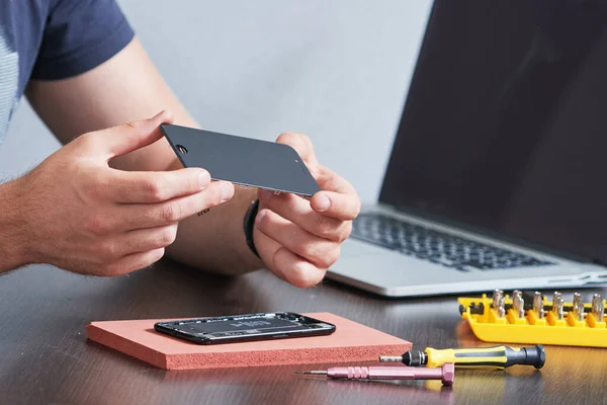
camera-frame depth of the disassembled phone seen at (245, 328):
95.1 cm
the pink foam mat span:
22.5 cm
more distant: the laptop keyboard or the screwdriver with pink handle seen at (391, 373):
The laptop keyboard
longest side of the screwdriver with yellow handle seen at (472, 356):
11.6 cm
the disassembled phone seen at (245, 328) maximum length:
12.8 cm
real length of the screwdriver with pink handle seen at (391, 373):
10.5 cm
